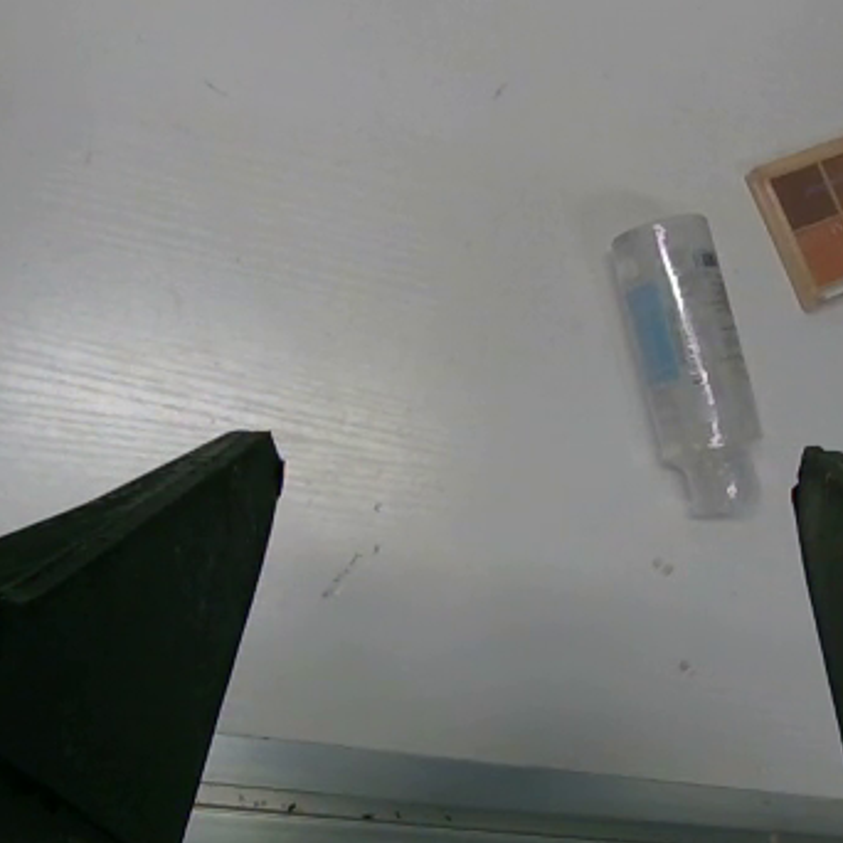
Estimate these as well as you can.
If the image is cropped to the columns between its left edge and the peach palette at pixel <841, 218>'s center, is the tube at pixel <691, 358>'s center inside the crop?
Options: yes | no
yes
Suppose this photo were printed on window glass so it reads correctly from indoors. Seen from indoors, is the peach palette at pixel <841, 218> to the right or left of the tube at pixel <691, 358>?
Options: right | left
right
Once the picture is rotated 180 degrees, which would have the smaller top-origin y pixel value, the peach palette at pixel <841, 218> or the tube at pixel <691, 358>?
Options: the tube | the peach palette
the tube
